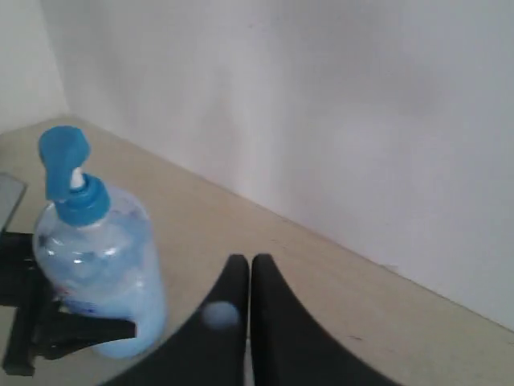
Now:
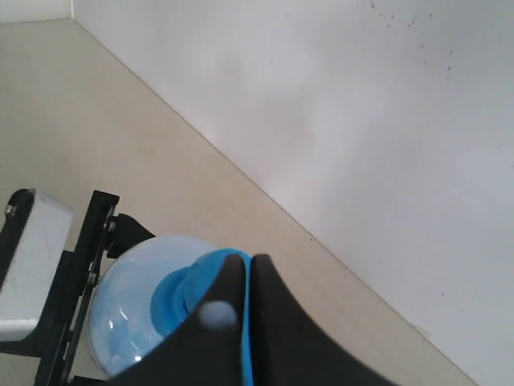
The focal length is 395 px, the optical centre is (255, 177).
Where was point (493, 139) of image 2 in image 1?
[346, 93]
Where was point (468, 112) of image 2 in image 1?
[325, 81]
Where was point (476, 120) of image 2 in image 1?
[331, 84]
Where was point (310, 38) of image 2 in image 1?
[219, 70]
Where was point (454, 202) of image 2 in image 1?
[346, 151]
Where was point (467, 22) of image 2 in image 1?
[299, 22]
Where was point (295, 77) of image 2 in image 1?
[220, 102]
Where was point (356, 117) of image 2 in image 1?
[266, 114]
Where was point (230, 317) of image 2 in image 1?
on the gripper
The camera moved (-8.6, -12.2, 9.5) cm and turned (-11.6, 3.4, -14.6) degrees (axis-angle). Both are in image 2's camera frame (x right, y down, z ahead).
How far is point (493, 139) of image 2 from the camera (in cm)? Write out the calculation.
In image 1: (346, 93)
Lens distortion: small
With the camera's turn undone = (346, 93) rotated by (11.6, -3.4, 14.6) degrees = (356, 32)
Shift in x = 356 - 493 = -137 px
Pixels from centre = 356 - 255 = 101 px
Depth = (focal length * move right - pixels from centre * move ahead) / shift = (395 * (-8.6) - 101 * 9.5) / (-137) = (-3397 - 959.5) / (-137) = -4356.5 / (-137) = 31.8 cm
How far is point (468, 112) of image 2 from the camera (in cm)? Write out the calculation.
In image 1: (325, 81)
Lens distortion: small
With the camera's turn undone = (325, 81) rotated by (11.6, -3.4, 14.6) degrees = (339, 13)
Shift in x = 339 - 468 = -129 px
Pixels from centre = 339 - 255 = 84 px
Depth = (focal length * move right - pixels from centre * move ahead) / shift = (395 * (-8.6) - 84 * 9.5) / (-129) = (-3397 - 798) / (-129) = -4195 / (-129) = 32.5 cm
